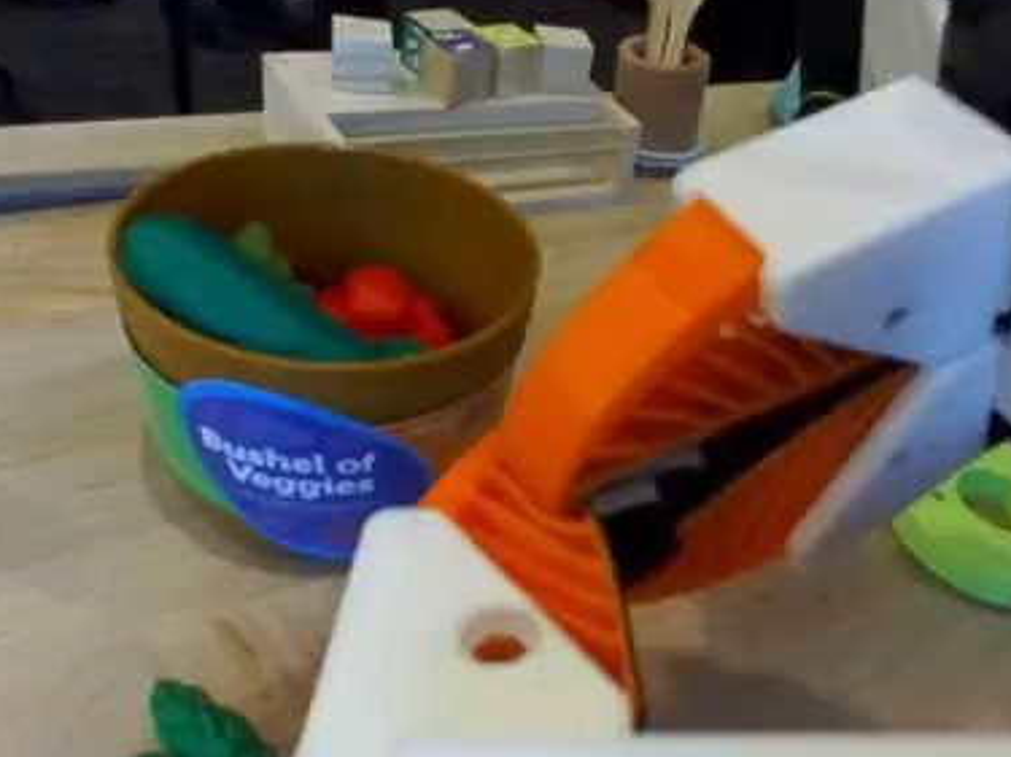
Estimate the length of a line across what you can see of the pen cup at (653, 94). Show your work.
Physical size: about 5.5 cm
Opposite edges: (616, 90), (701, 101)
Apparent size = sqrt((701 - 616)^2 + (101 - 90)^2) = 86 px
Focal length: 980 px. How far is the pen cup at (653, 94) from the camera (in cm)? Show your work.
Distance = focal length * physical size / apparent size = 980 * 5.5 / 86 = 62.7 cm
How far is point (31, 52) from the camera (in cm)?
246.5
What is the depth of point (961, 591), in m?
0.396
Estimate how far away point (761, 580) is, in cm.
38.0
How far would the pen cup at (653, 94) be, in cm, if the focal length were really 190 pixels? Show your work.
Distance = focal length * physical size / apparent size = 190 * 5.5 / 86 = 12.2 cm
